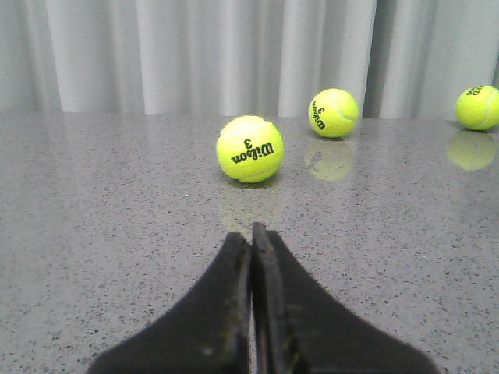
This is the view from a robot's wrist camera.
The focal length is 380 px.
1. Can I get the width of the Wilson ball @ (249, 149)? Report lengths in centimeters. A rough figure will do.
The span of the Wilson ball @ (249, 149) from edge to edge is 7 centimeters.
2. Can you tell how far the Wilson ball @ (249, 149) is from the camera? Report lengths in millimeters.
The Wilson ball @ (249, 149) is at a depth of 371 millimeters.
